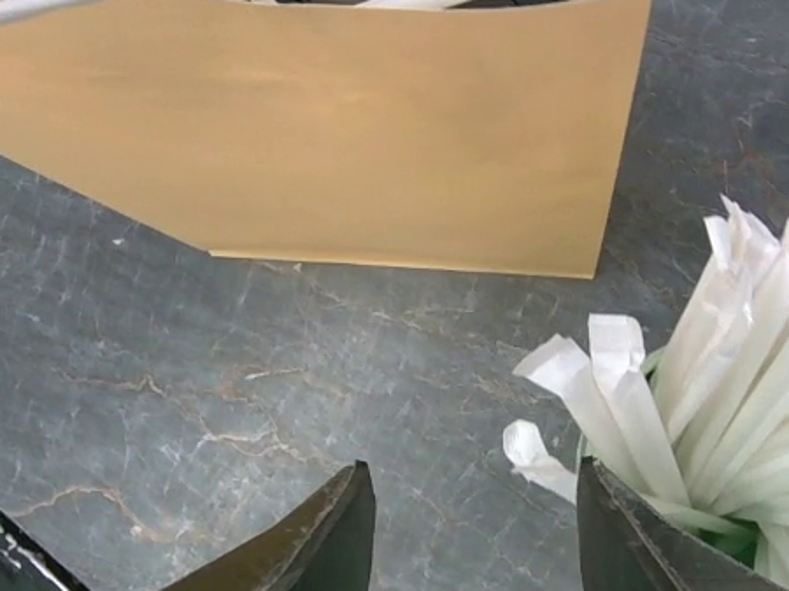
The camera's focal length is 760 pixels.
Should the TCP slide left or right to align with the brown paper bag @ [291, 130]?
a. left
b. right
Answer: a.
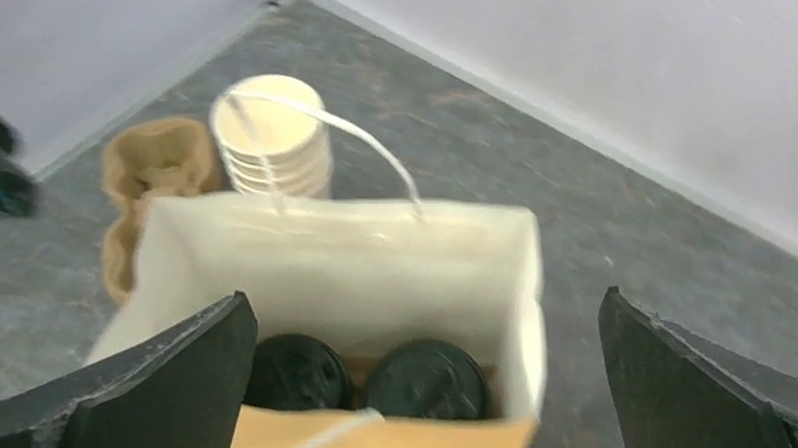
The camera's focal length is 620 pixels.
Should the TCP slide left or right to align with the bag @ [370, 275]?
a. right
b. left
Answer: b.
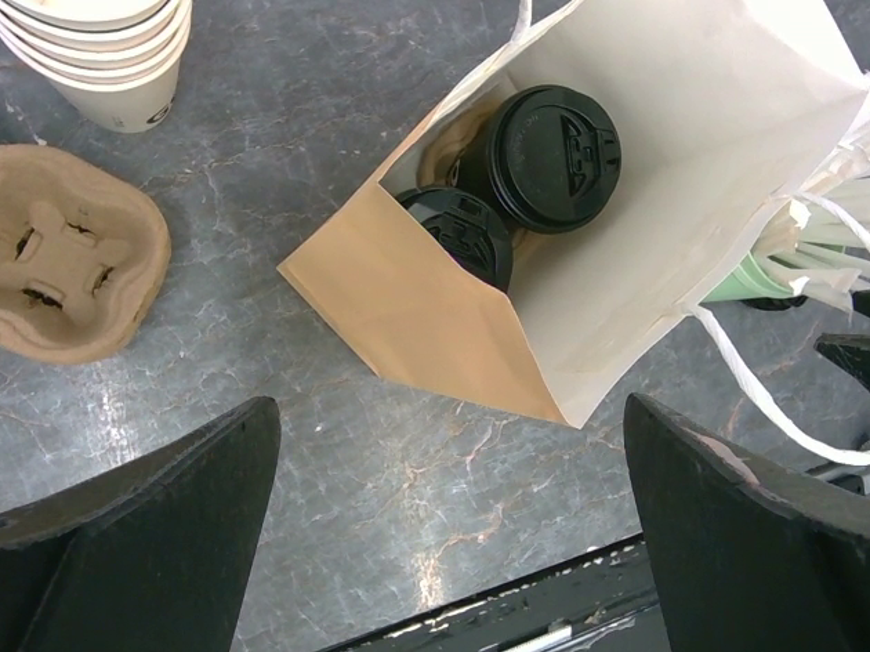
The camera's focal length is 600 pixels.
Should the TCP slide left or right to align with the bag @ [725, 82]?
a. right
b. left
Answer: a.
